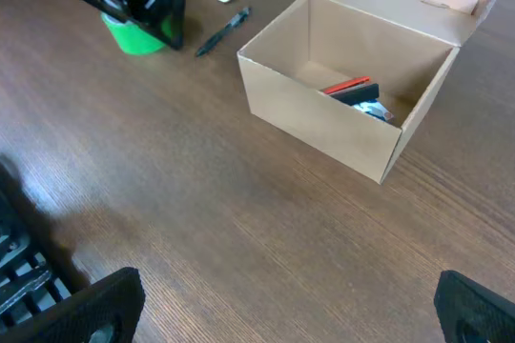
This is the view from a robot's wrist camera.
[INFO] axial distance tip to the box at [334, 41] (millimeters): 372
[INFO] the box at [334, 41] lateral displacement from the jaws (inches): 2.2 right
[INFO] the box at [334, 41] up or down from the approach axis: up
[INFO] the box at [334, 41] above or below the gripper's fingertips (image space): above
